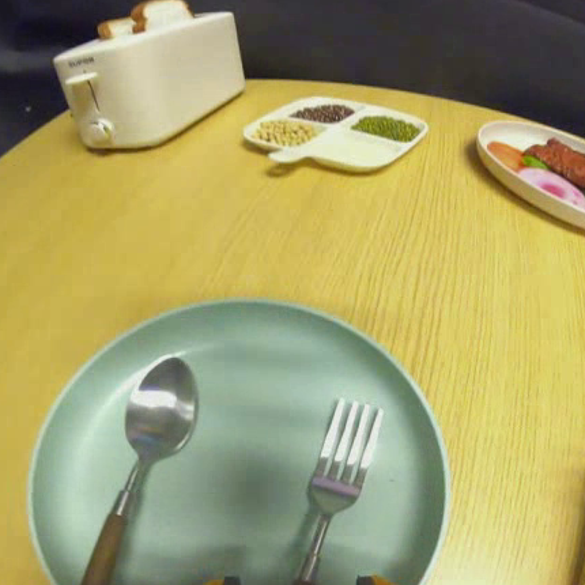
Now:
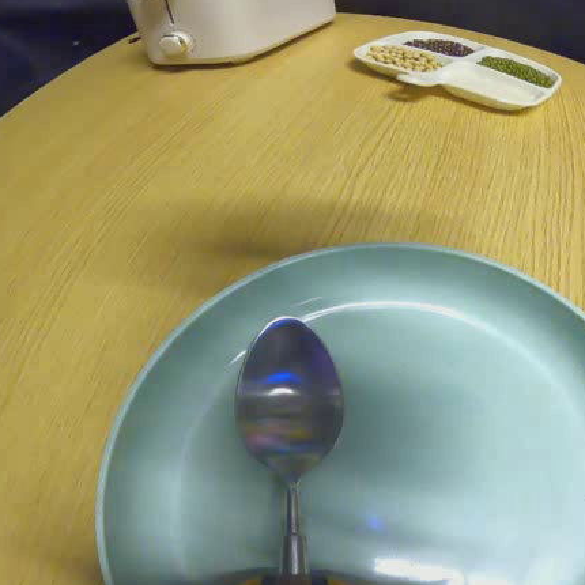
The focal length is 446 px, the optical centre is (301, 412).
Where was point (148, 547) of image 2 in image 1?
[64, 522]
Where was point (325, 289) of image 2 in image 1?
[184, 341]
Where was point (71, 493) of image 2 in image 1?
[16, 494]
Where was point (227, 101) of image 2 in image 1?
[140, 186]
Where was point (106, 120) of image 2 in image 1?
[46, 203]
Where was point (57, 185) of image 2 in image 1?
[8, 262]
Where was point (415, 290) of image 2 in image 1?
[249, 337]
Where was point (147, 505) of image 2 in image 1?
[64, 493]
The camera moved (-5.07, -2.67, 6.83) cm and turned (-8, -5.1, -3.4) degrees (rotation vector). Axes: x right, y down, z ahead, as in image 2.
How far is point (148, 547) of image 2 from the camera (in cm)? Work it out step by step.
Match in image 1: (64, 522)
Lens distortion: too large to triangulate
Depth by eye: about 14.7 cm
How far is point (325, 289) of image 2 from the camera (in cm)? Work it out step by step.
Match in image 1: (184, 341)
Lens distortion: too large to triangulate
Depth by eye: about 17.1 cm
